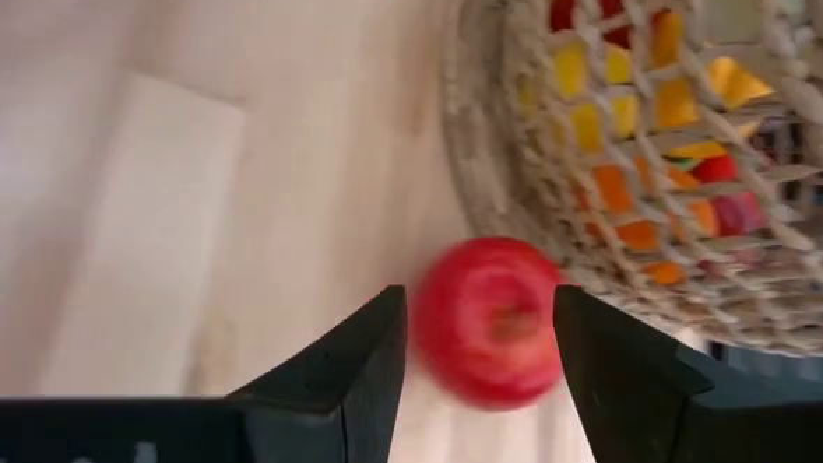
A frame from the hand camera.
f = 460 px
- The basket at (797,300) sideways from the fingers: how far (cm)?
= 13.3 to the right
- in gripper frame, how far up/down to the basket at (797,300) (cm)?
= 3.8 down
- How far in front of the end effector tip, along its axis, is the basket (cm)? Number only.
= 6.6
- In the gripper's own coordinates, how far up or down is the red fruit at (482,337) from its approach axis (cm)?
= 5.7 down
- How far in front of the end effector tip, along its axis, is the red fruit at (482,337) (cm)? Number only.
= 6.8
